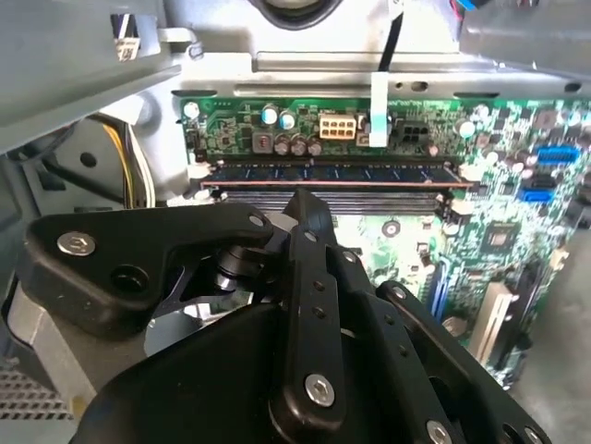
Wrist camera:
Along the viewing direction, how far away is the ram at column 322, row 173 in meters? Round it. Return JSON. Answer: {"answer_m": 0.19}
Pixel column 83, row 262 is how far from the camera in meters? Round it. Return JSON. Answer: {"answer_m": 0.07}
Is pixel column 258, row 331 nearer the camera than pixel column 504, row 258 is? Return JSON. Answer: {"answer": true}
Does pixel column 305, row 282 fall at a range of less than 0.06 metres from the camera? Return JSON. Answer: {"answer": false}
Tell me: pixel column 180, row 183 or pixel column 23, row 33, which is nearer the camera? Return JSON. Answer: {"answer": "pixel column 23, row 33"}
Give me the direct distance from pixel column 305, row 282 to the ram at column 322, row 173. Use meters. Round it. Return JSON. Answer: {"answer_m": 0.11}
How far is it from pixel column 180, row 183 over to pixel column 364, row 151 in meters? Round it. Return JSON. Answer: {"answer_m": 0.11}
